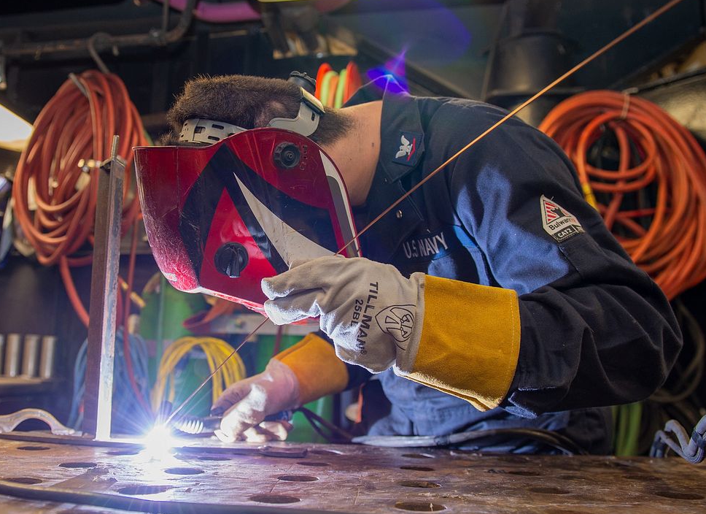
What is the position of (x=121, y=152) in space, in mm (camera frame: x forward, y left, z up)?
(2145, 875, 395)

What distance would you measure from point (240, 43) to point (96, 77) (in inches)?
24.2

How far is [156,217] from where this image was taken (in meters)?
1.08

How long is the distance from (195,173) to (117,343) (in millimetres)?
1316

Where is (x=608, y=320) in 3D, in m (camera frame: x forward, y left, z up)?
(0.95, -0.42, -0.10)

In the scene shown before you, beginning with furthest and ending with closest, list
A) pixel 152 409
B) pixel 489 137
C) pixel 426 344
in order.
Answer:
1. pixel 152 409
2. pixel 489 137
3. pixel 426 344

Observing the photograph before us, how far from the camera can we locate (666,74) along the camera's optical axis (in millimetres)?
2846

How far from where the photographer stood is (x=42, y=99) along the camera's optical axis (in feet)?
8.69

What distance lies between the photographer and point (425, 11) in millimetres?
2834

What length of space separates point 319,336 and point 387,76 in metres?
0.82

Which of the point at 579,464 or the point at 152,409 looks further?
the point at 152,409

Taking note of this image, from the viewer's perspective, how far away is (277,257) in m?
1.09

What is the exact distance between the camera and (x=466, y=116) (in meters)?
1.24

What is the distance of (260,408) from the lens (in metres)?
1.45

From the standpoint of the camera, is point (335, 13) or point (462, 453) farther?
point (335, 13)

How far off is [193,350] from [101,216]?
1.10 meters

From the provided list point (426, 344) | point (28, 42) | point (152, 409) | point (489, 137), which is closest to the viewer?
point (426, 344)

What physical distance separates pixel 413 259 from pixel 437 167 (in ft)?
0.82

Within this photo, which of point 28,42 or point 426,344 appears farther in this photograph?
point 28,42

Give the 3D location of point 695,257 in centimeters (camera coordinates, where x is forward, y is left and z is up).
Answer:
(203, -121, 0)

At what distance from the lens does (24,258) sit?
93.5 inches

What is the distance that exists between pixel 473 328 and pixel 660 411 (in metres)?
1.71

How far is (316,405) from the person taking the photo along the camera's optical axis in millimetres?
2167
